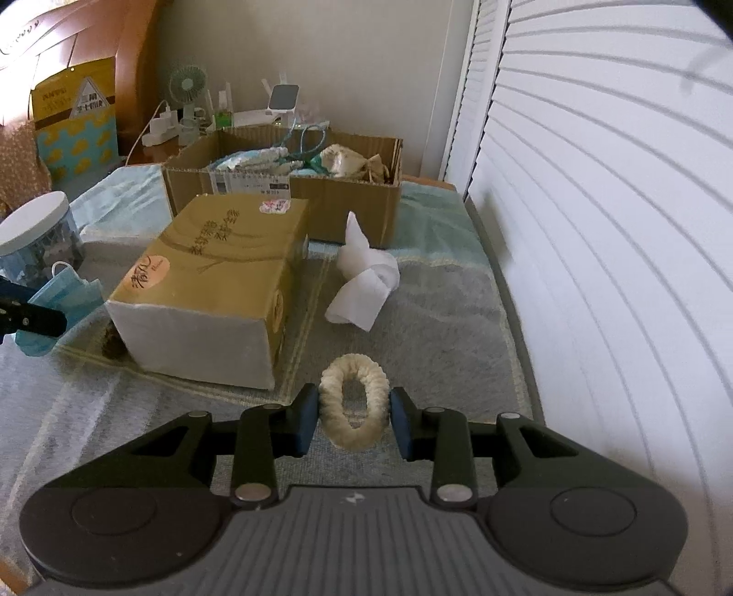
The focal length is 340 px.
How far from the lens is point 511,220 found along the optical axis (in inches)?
12.16

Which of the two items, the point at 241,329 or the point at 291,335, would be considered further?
the point at 291,335

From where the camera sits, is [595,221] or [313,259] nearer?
[595,221]

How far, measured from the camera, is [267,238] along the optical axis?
0.197 m

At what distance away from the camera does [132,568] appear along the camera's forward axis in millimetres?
31

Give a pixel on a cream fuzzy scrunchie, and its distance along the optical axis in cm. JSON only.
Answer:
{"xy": [352, 404], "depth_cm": 18.7}

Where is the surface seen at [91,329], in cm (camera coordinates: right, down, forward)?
(-20.2, 1.2, 20.6)

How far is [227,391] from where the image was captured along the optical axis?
0.612 ft

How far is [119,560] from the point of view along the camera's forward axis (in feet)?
0.103

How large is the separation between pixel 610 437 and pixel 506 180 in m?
0.288

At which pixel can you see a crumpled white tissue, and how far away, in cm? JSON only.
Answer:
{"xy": [366, 279], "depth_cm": 20.9}

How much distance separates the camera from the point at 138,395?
0.174 metres

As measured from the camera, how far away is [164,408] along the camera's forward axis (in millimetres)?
172

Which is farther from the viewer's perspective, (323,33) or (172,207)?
(323,33)

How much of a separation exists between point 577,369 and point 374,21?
951 mm

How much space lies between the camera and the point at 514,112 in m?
0.302

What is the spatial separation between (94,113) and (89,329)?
80.8 cm

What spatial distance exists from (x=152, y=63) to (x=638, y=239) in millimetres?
1106

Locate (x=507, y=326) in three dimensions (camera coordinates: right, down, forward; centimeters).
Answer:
(12.0, 0.9, 25.0)
